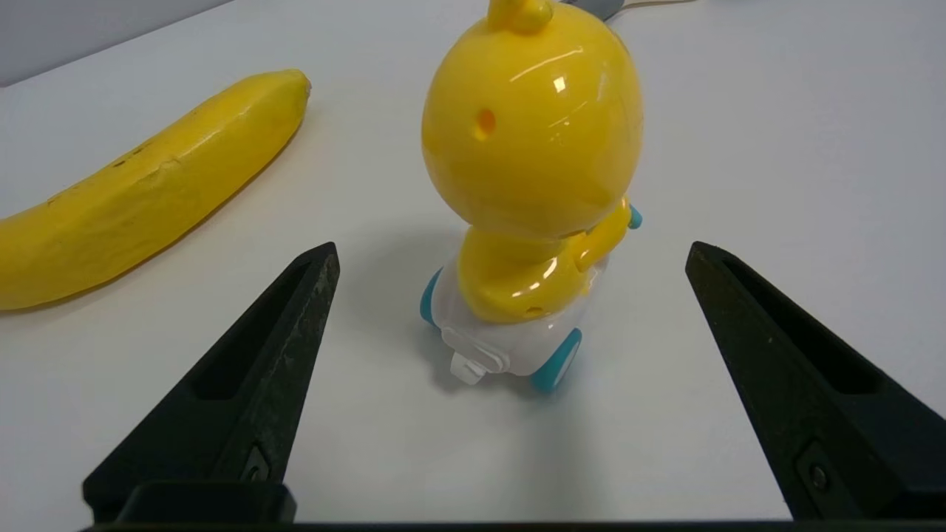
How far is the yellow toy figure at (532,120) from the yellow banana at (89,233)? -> 7.8 inches
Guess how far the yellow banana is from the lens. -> 7.7 inches
